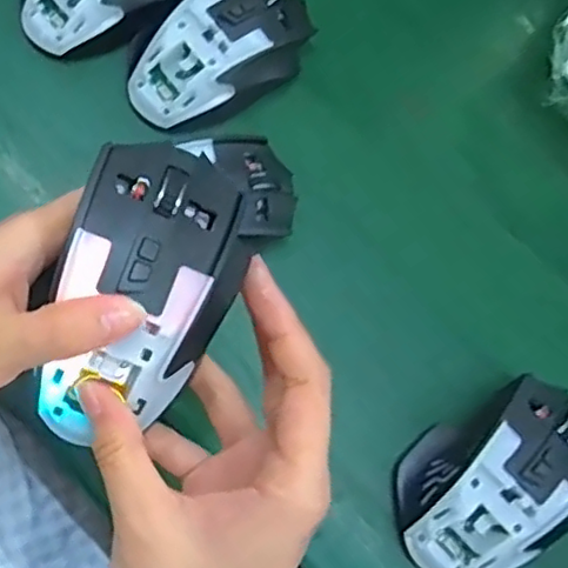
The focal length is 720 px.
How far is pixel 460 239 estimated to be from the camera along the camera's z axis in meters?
0.466

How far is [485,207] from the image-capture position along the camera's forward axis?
1.572 feet

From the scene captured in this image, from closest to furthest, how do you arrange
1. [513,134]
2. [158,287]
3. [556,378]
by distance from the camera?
[158,287] < [556,378] < [513,134]

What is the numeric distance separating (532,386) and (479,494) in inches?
2.67

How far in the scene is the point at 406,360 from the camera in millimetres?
430

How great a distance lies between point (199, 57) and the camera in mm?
401

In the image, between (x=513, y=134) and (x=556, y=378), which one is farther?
(x=513, y=134)

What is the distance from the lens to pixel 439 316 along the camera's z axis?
1.461 ft

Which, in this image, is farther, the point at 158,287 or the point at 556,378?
the point at 556,378

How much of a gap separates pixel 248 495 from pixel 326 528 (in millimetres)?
173

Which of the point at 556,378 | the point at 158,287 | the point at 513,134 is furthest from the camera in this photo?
the point at 513,134

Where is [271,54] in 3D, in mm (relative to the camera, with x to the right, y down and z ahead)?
(-10, -130, 411)

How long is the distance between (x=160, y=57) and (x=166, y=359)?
0.723 feet

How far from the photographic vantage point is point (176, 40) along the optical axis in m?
0.400

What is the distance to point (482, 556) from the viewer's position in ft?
1.287

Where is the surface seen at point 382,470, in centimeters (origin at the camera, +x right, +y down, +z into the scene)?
(4.8, 9.9, 40.5)

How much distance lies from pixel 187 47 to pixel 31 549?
0.345 meters

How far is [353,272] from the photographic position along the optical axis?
437mm

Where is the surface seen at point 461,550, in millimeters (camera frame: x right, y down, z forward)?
(85, 135, 395)

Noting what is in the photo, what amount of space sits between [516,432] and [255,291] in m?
0.198

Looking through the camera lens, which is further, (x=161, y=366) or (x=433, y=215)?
(x=433, y=215)

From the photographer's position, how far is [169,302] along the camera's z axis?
249 mm

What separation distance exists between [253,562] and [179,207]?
12.2cm
